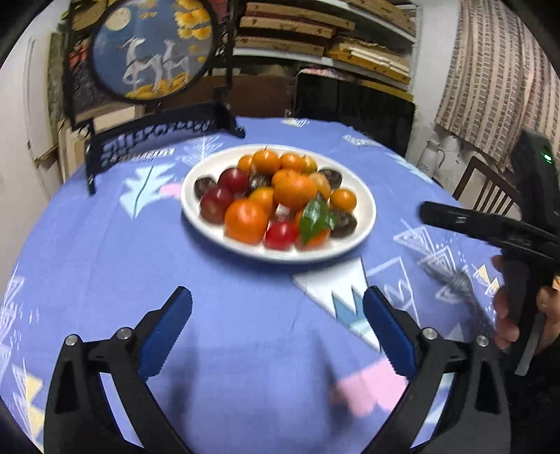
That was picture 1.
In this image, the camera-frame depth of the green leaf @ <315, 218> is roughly twenty-one centimetres.
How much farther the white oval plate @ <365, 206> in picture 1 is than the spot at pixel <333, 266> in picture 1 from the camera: five centimetres.
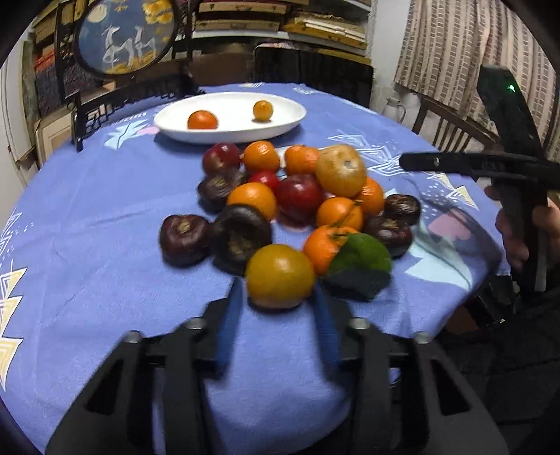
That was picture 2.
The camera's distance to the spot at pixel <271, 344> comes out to ten centimetres.
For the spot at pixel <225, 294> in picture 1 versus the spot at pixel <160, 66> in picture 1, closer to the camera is the spot at pixel <225, 294> in picture 1.
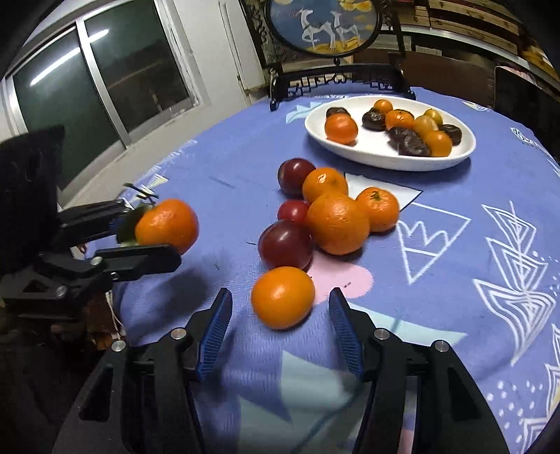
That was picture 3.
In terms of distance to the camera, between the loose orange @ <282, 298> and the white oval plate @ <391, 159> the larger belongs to the white oval plate.
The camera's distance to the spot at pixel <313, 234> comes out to fifteen centimetres.
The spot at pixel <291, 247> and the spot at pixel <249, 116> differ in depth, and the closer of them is the spot at pixel <291, 247>.
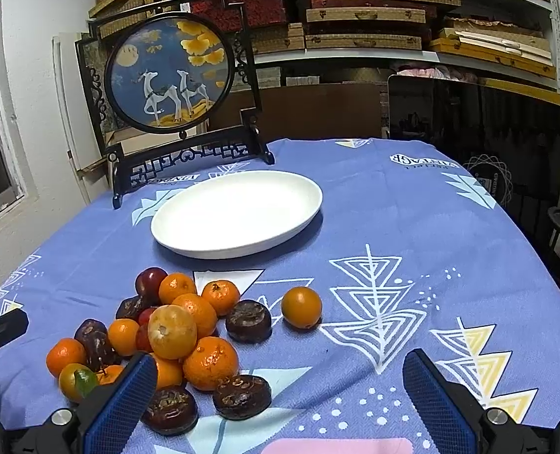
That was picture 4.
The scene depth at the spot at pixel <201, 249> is thirty-five centimetres.
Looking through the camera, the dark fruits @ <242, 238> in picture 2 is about thirteen centimetres away.
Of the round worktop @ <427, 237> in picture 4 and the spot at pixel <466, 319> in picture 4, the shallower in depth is the spot at pixel <466, 319> in picture 4.
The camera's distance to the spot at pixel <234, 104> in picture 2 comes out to forty centimetres.
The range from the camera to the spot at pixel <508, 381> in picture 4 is seventeen centimetres.
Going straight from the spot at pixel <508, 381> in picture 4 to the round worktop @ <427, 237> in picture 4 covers twenty-three centimetres.
